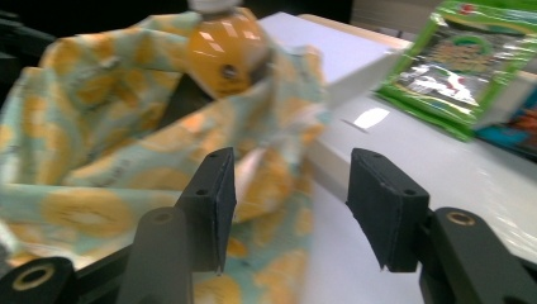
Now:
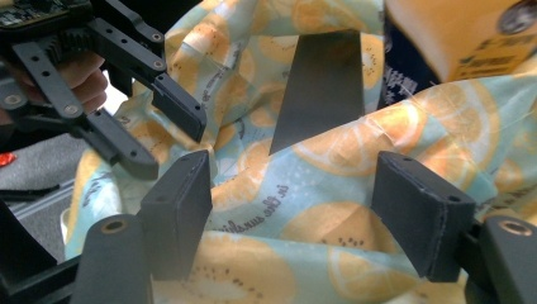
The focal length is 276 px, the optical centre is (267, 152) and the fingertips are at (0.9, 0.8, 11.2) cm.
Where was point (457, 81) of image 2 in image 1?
[221, 100]
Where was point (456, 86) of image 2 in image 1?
[220, 102]
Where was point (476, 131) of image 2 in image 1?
[228, 123]
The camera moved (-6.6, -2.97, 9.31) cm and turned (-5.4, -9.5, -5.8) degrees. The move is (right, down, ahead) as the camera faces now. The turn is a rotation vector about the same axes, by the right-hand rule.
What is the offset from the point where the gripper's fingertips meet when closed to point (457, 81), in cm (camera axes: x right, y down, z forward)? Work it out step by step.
Match in image 1: (221, 100)
Lens distortion: small
Corrected for the turn = (221, 100) rotated by (5.4, 9.5, 5.8) degrees = (273, 71)
Parallax in x = 273 - 457 = -184 px
Pixels from centre = 273 - 267 = 6 px
Depth = (focal length * move right - pixels from centre * move ahead) / parallax = (276 * (-6.6) - 6 * 9.31) / (-184) = (-1821.6 - 55.86) / (-184) = -1877.46 / (-184) = 10.2 cm
Right of the camera = (x - centre x) * depth / focal length = (457 - 267) * 10.2 / 276 = 7.0 cm
Down from the camera = (y - centre y) * depth / focal length = (81 - 152) * 10.2 / 276 = -2.6 cm
Offset = (right, down, depth) - fingertips = (7.0, -2.6, 10.2) - (0.9, 0.8, 11.2) = (6.1, -3.4, -1.0) cm
Between the fingers? no
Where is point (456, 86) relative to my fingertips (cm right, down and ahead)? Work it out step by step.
Match in image 1: (220, 102)
Lens distortion: small
Corrected for the turn = (220, 102) rotated by (5.4, 9.5, 5.8) degrees = (272, 73)
Parallax in x = 272 - 456 = -184 px
Pixels from centre = 272 - 267 = 5 px
Depth = (focal length * move right - pixels from centre * move ahead) / parallax = (276 * (-6.6) - 5 * 9.31) / (-184) = (-1821.6 - 46.55) / (-184) = -1868.15 / (-184) = 10.2 cm
Right of the camera = (x - centre x) * depth / focal length = (456 - 267) * 10.2 / 276 = 7.0 cm
Down from the camera = (y - centre y) * depth / focal length = (86 - 152) * 10.2 / 276 = -2.4 cm
Offset = (right, down, depth) - fingertips = (7.0, -2.4, 10.2) - (0.9, 0.8, 11.2) = (6.1, -3.2, -1.0) cm
Between the fingers? no
